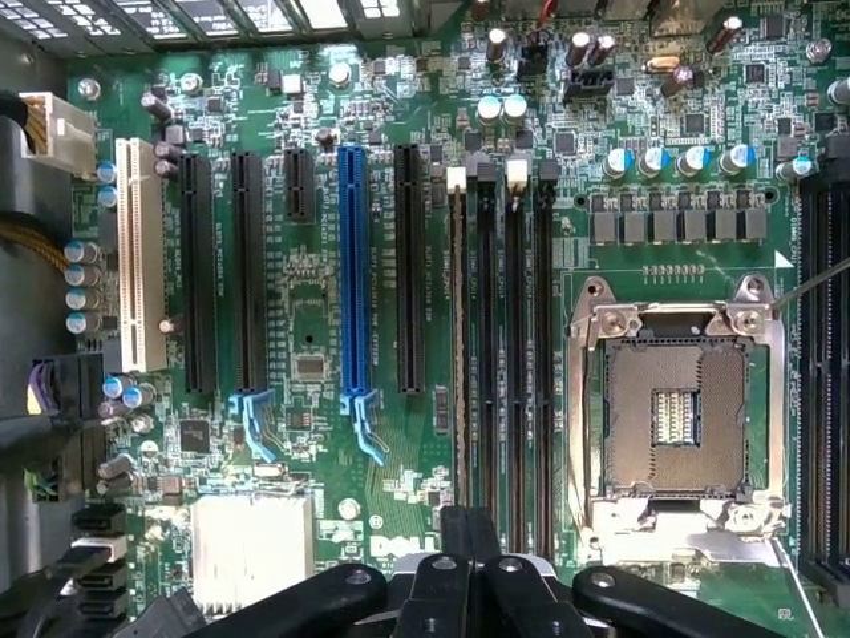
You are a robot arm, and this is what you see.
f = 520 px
Tell me how wide the bare silver processor socket near <676, 412> is. Round it. Don't use digits.
Eight centimetres.
need distance the bare silver processor socket near <676, 412> to the green motherboard near <320, 332>
Round it. Don't use digits.
Fourteen centimetres.
the depth at the bare silver processor socket near <676, 412>? Round it. Don't use digits.
Nineteen centimetres.
How far is the green motherboard near <320, 332> from me, looking through this camera? Round it. Don't use digits.
Twenty centimetres.
